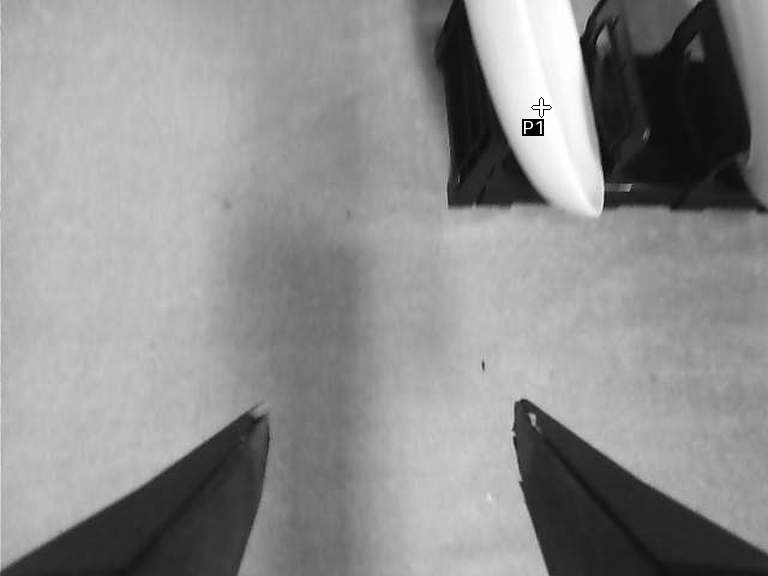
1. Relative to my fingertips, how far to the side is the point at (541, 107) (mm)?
Centering the tool tip on the point at (541, 107) calls for a sideways translation of 63 mm right.
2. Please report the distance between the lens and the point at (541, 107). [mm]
The distance between the lens and the point at (541, 107) is 234 mm.
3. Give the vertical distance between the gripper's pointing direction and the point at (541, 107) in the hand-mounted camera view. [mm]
In the gripper frame, the vertical correction needed to align with the point at (541, 107) is 62 mm up.
